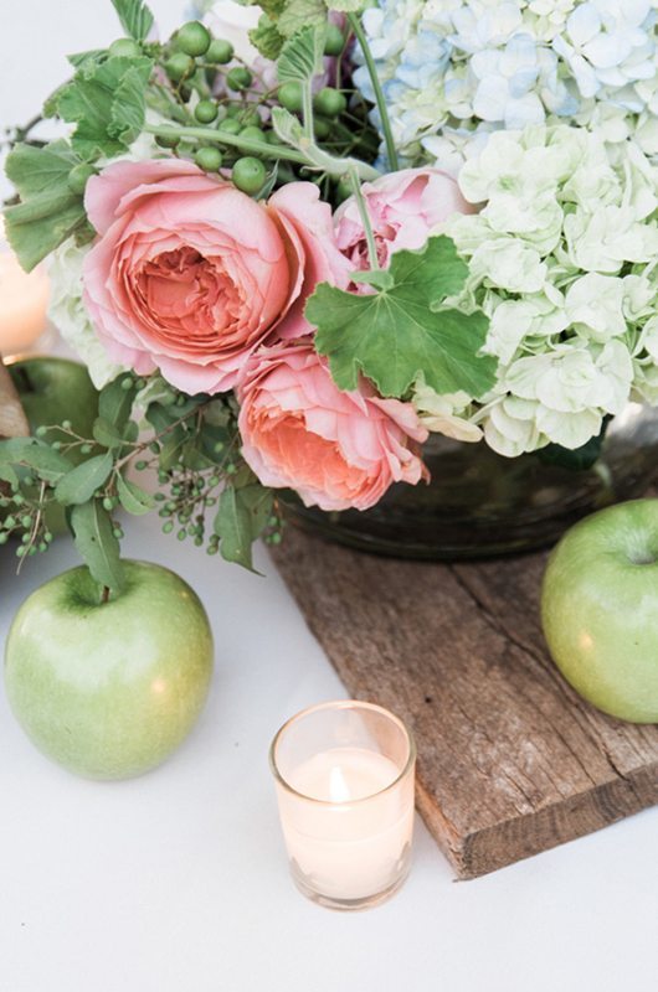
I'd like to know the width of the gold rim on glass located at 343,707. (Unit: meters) Around 0.05 meters across.
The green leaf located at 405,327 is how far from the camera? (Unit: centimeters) I'd say 59 centimeters.
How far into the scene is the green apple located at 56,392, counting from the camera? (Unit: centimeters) Roughly 80 centimeters from the viewpoint.
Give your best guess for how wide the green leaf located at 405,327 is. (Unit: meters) Maybe 0.06 meters.
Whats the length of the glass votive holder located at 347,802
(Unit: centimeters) I'd guess 7 centimeters.
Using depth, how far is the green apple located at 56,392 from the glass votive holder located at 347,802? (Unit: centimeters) About 27 centimeters.
